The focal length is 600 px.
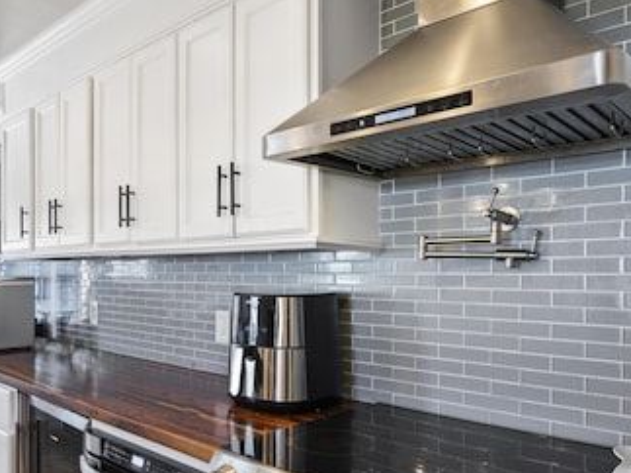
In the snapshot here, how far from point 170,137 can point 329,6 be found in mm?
734

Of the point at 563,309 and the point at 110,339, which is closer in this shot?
the point at 563,309

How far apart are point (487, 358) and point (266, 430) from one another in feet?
2.08

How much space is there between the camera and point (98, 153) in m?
2.50

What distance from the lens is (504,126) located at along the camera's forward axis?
1.39 metres

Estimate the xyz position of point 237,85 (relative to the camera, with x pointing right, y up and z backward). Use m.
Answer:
(-0.25, 0.47, -1.90)

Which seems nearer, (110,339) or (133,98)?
(133,98)

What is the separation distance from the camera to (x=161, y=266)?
2690mm

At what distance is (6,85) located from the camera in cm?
327

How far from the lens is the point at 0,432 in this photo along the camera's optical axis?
2263mm

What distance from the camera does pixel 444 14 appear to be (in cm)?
158

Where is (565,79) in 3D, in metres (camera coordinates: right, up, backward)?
(0.43, 0.27, -1.09)

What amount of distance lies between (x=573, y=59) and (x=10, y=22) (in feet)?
8.27

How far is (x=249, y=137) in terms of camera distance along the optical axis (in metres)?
1.86

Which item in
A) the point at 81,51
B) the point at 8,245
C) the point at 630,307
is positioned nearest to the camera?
the point at 630,307

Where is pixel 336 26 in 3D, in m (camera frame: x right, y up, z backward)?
(0.06, 0.60, -1.78)

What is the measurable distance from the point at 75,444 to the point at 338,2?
5.31ft

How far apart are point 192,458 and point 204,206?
2.78 ft

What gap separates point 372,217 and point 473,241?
0.33 meters

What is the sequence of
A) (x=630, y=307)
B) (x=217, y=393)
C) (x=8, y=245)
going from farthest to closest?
(x=8, y=245) → (x=217, y=393) → (x=630, y=307)

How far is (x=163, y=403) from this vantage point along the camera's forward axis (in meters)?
1.85

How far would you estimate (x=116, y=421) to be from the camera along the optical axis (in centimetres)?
168

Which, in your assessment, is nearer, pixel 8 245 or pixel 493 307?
pixel 493 307
